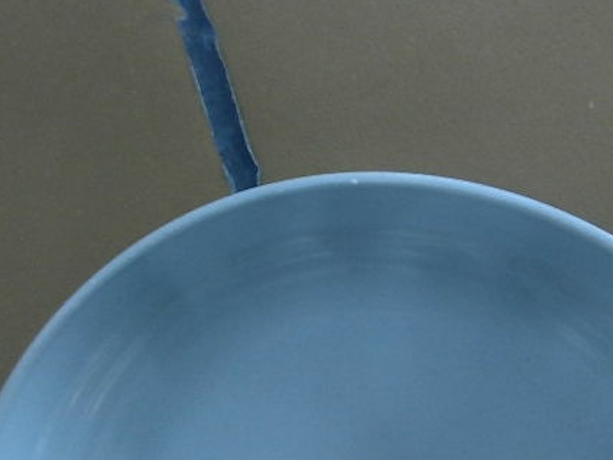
The depth of point <237, 446> is 0.175 m.
The vector from point <610, 411> to point <237, 446> has a length of 0.093 m.
The range from the camera to point <610, 411> is 0.156 m.
The distance from the camera to point <490, 454> comes out to 0.162 m.
Judging by eye, point <285, 0> is 0.187 m from the camera.
